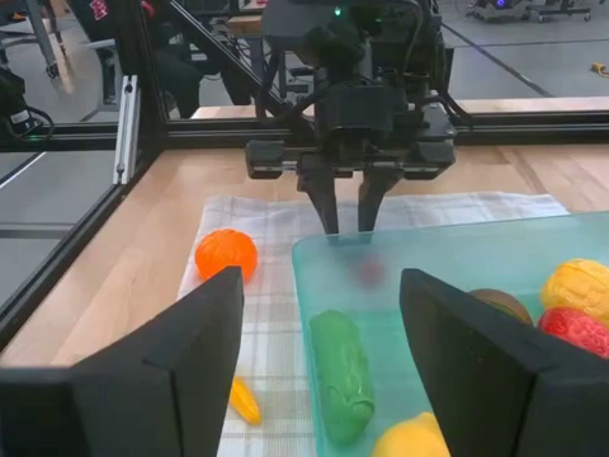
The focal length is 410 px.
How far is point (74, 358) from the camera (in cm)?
30.2
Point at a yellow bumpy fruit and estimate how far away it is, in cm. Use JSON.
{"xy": [590, 292], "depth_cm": 26.2}
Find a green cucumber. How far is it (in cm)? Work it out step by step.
Position in the image: (339, 372)
Edges: (316, 381), (368, 373)
Span in pixels = sqrt((368 - 316)^2 + (381 - 373)^2) = 53 px
Physical span: about 3.1 cm
Distance = focal length * physical span / span in pixels = 410 * 3.1 / 53 = 24.0 cm
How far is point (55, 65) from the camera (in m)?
4.29
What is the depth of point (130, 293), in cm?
35.7
